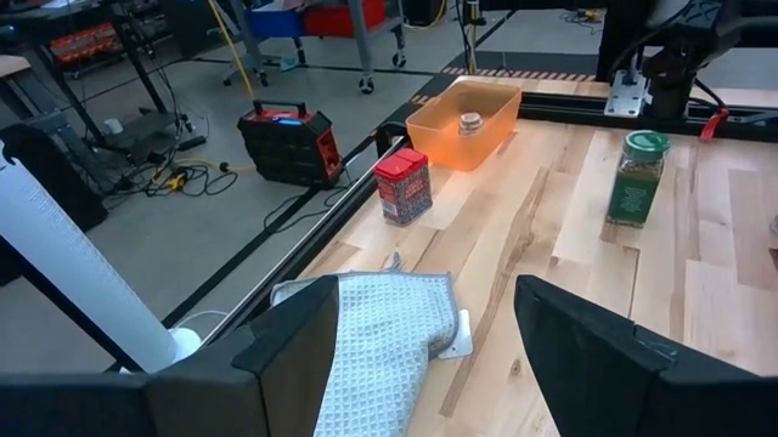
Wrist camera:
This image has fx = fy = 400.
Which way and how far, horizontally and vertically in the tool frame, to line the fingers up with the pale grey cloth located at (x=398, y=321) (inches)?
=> 0.2 in to the left, then 6.7 in down.
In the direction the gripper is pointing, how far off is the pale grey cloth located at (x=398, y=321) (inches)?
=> Approx. 9.3 in.
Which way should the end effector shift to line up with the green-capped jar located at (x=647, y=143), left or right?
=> Right.
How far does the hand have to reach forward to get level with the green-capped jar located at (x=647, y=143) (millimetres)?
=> Approx. 329 mm.
